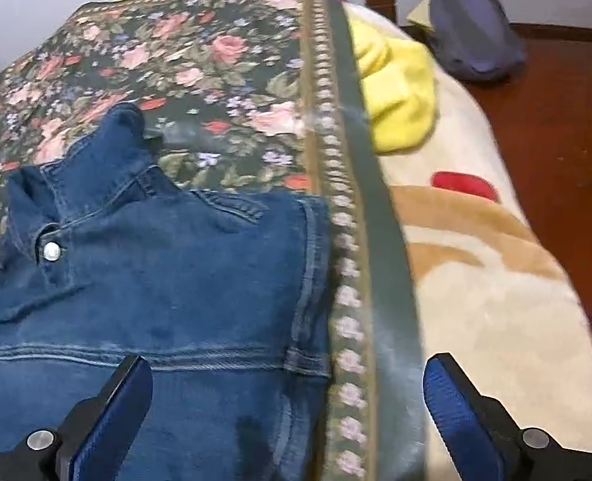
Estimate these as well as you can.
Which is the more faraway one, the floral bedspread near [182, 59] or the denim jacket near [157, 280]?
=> floral bedspread
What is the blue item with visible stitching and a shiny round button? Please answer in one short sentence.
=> It is a denim garment.
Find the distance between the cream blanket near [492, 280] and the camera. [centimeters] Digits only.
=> 22.1
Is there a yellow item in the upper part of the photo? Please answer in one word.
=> Yes
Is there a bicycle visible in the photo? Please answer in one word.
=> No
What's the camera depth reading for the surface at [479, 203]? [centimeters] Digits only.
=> 28.5
